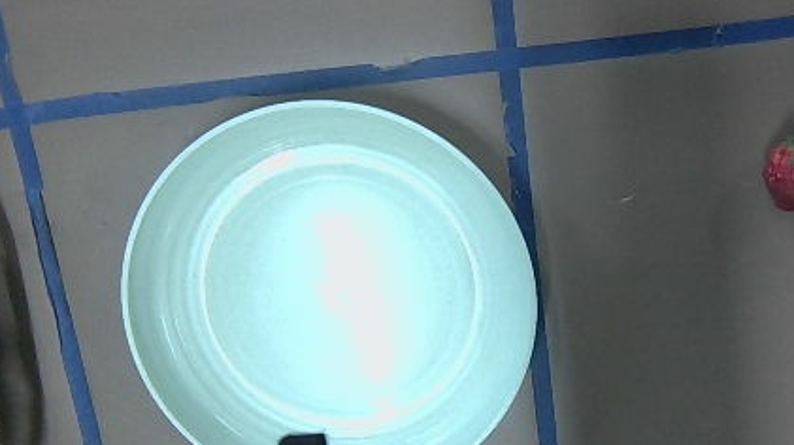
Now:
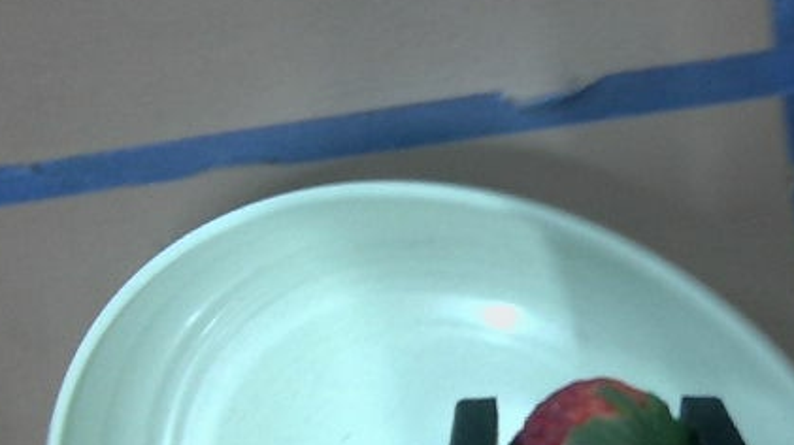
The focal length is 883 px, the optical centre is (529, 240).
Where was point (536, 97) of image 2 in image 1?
[390, 66]
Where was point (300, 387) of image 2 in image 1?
[265, 211]
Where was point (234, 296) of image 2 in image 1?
[236, 160]
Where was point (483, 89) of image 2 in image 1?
[365, 62]
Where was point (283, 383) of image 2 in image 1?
[256, 209]
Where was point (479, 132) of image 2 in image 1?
[362, 83]
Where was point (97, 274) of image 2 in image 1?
[147, 154]
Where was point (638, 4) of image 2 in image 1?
[437, 27]
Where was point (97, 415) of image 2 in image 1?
[155, 224]
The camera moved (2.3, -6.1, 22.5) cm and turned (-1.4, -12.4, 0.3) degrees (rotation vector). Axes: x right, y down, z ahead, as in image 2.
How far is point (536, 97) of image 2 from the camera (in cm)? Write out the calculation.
Same point in image 1: (390, 66)
Lens distortion: small
Corrected for the turn = (390, 66) rotated by (1.4, 12.4, -0.3) degrees = (581, 46)
Disparity in y = 46 − 97 = -51 px
Pixels from centre = 46 − 240 = -194 px
Depth = (focal length × move down − pixels from centre × move ahead) ÷ disparity = (883 × (-6.1) − (-194) × 22.5) ÷ (-51) = (-5386.3 − (-4365)) ÷ (-51) = -1021.3 ÷ (-51) = 20.0 cm
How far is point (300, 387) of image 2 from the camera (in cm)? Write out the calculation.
Same point in image 1: (265, 211)
Lens distortion: small
Corrected for the turn = (265, 211) rotated by (1.4, 12.4, -0.3) degrees = (463, 192)
Disparity in y = 192 − 387 = -195 px
Pixels from centre = 192 − 240 = -48 px
Depth = (focal length × move down − pixels from centre × move ahead) ÷ disparity = (883 × (-6.1) − (-48) × 22.5) ÷ (-195) = (-5386.3 − (-1080)) ÷ (-195) = -4306.3 ÷ (-195) = 22.1 cm
